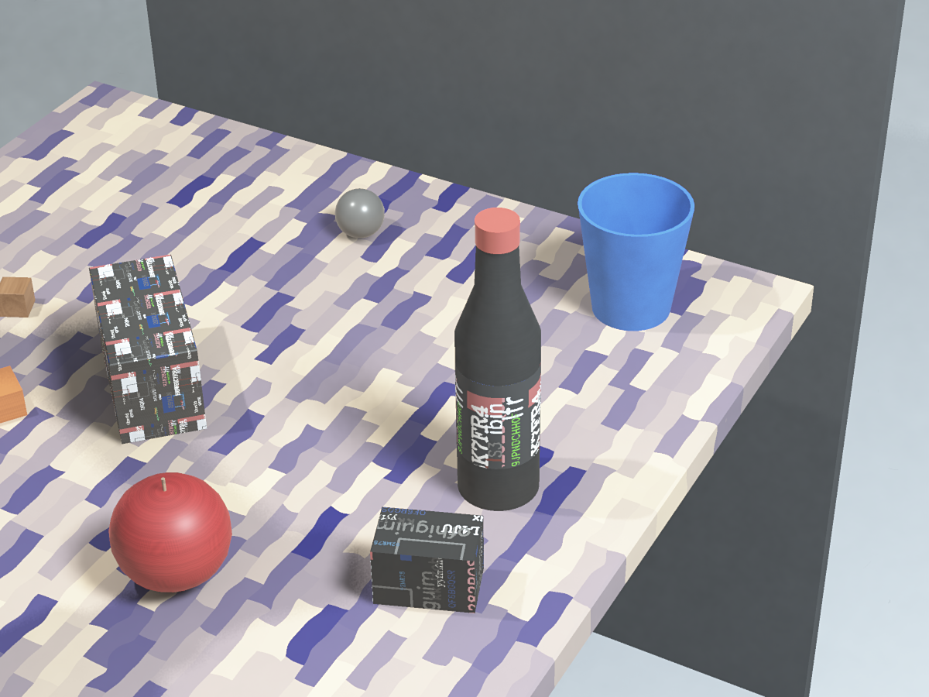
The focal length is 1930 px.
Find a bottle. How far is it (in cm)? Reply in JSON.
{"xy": [498, 374], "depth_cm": 131.2}
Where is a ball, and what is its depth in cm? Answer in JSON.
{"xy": [359, 213], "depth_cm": 164.0}
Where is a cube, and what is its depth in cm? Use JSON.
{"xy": [16, 296], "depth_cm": 157.0}
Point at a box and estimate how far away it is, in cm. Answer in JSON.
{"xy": [427, 559], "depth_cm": 128.1}
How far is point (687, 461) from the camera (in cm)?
142.9
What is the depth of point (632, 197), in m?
1.565
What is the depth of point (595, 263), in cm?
152.6
